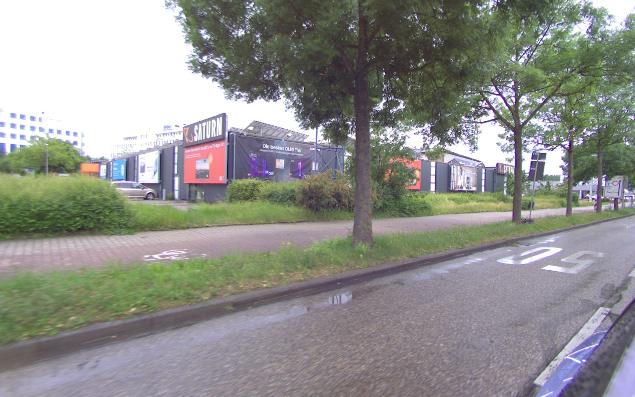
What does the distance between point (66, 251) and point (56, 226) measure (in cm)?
251

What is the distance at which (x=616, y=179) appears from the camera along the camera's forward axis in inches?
1201

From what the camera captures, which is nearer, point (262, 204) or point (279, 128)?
point (262, 204)

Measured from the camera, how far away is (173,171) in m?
31.2

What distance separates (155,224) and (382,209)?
11704 millimetres

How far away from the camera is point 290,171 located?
2511cm

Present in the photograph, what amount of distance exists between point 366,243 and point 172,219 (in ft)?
21.5

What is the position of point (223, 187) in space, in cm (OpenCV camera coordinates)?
(-640, -51, 2327)

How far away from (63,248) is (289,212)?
8.20 meters

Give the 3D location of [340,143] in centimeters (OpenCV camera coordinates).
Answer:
(99, -182, 1211)

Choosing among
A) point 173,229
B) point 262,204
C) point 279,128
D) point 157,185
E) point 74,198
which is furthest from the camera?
point 157,185

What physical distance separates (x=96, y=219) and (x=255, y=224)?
15.9ft

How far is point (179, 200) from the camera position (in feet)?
90.8

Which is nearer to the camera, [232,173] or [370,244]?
[370,244]

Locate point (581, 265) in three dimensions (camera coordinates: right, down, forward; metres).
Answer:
(5.99, 1.52, 7.34)

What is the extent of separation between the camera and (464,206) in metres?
24.1

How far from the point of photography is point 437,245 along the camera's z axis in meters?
8.55

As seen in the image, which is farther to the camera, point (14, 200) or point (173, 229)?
point (173, 229)

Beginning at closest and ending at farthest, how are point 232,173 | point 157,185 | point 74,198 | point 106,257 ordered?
point 106,257 < point 74,198 < point 232,173 < point 157,185

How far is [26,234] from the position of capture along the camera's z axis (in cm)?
811

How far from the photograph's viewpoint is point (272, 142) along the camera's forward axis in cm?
2400

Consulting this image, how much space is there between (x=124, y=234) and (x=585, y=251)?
12.7 meters

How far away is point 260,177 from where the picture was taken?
77.0 ft
